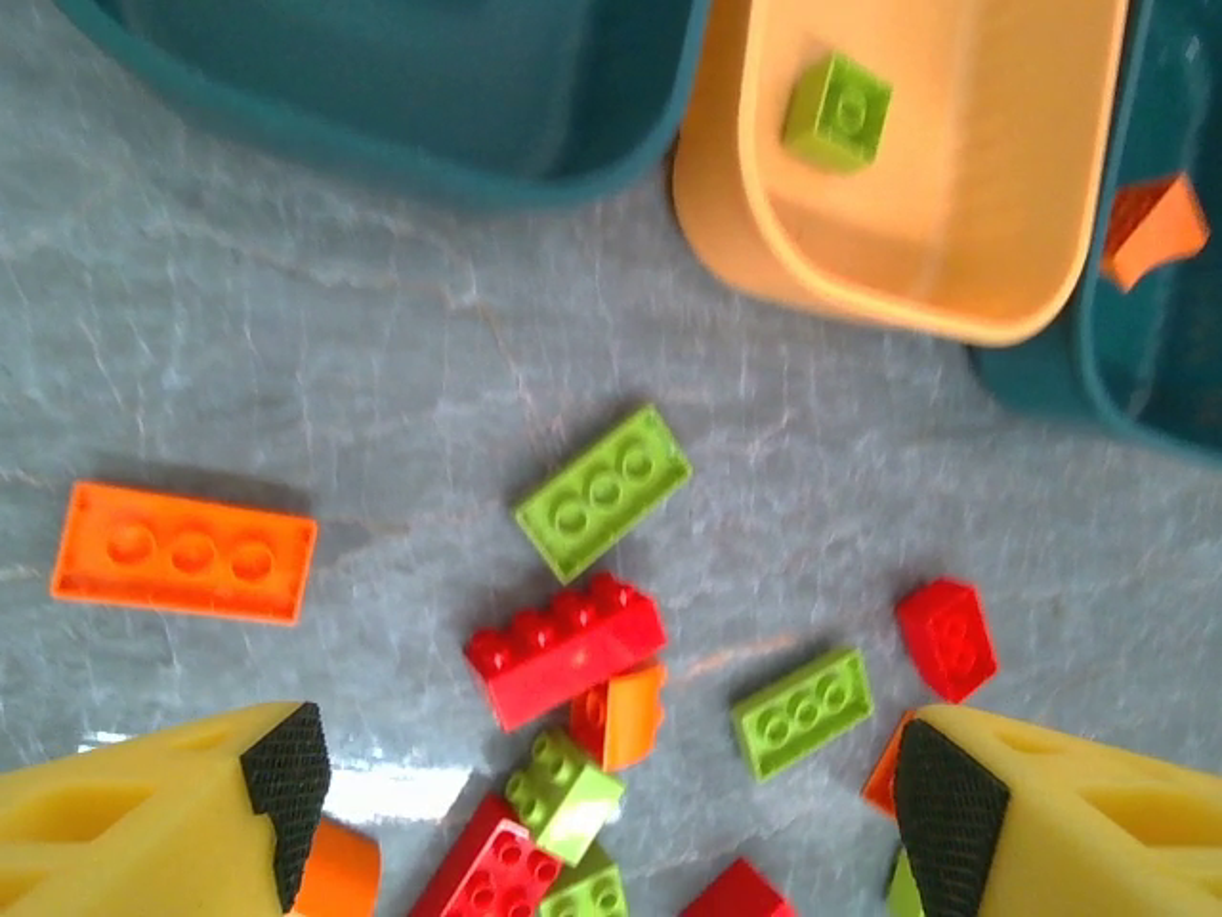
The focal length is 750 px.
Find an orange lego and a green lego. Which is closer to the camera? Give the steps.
Orange lego: at (138, 549), depth ≈ 21.1 cm
Green lego: at (608, 488), depth ≈ 27.3 cm
Depths: 21.1 < 27.3
Closer to the camera: orange lego
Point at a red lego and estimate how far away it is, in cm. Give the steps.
Pixel: (562, 650)
Edge pixels: (485, 685), (653, 602)
Span in the image = √((653 − 485)² + (685 − 602)²) = 187 px
True span ≈ 6.3 cm
Depth = focal length × true span ÷ span in the image = 750 × 6.3 ÷ 187 = 25.3 cm
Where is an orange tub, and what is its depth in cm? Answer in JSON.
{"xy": [957, 237], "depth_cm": 32.9}
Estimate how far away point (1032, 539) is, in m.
0.385
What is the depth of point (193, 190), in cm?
21.9
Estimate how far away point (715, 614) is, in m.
0.307
